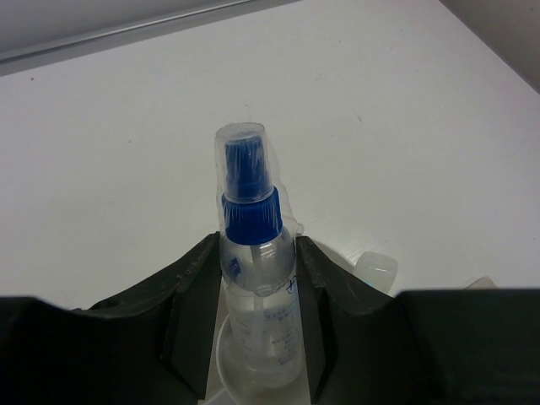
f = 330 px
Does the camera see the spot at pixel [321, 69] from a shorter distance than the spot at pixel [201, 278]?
No
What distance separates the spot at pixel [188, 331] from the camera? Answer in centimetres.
8.7
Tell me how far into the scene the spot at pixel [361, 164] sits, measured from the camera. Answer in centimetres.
36.3
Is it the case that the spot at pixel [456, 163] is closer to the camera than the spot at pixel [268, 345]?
No
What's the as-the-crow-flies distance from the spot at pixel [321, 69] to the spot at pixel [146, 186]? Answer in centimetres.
25.9
